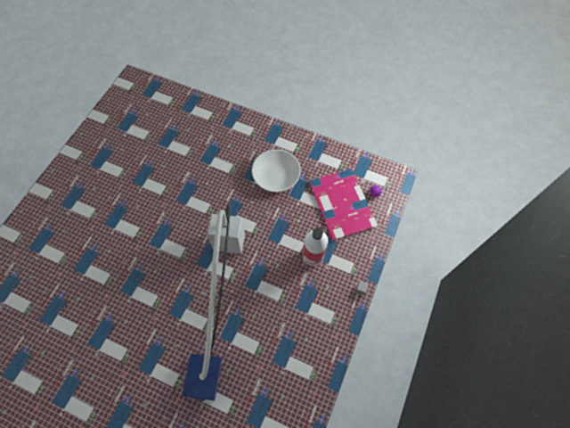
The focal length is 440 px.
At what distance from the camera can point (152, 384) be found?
118.4cm

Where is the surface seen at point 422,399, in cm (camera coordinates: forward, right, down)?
(169.2, 53.0, 71.2)

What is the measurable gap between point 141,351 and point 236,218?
0.452 metres

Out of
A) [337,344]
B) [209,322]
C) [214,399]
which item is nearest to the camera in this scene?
[209,322]

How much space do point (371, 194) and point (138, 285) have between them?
77.1 cm

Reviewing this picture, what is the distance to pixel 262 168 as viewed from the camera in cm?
146.4

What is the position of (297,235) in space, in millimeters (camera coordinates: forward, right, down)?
(1373, 40, 68)

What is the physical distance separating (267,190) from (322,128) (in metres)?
1.255

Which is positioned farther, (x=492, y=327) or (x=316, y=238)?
(x=492, y=327)

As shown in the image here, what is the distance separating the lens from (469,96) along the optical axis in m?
2.665

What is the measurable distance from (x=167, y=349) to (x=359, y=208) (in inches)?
27.96

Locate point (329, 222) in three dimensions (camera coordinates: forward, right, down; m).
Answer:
(1.379, 0.141, 0.027)

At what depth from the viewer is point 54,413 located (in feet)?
3.778

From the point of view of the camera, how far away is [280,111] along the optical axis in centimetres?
260.4

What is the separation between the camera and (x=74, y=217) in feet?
4.566

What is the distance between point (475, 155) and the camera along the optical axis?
2486 millimetres

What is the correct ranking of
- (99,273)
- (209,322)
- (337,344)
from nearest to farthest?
(209,322), (337,344), (99,273)

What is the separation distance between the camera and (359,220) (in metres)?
1.382

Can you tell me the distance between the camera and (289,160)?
1.466 meters

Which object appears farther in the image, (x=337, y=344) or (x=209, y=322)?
(x=337, y=344)

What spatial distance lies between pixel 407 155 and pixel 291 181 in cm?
125.7

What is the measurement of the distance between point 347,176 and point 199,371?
0.749 m
